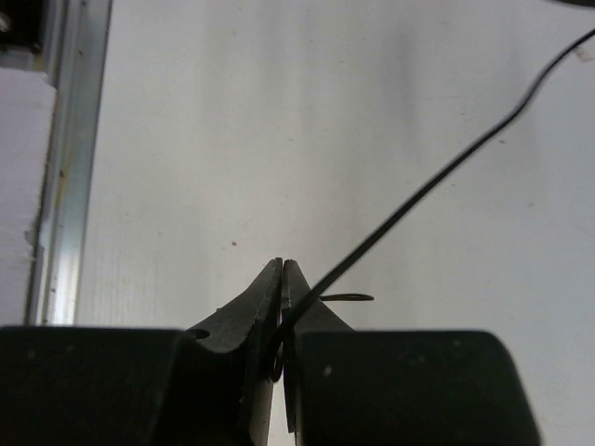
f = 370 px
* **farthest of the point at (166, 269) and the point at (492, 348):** The point at (166, 269).
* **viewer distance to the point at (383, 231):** 42.0 cm.
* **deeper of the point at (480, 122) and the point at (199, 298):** The point at (480, 122).
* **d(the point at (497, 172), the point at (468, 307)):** 18.3 cm.
